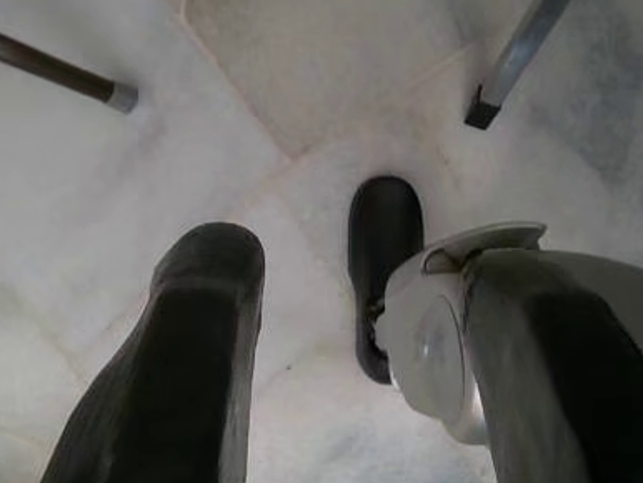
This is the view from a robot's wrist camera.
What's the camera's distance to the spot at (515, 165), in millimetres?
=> 645 mm.
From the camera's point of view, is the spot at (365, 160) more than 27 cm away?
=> Yes.
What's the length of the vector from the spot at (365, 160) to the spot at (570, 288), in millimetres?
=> 560 mm.
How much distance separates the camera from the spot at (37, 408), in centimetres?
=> 67.7 cm.
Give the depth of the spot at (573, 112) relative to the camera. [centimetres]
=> 64.0 cm.
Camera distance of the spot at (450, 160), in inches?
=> 25.3 in.
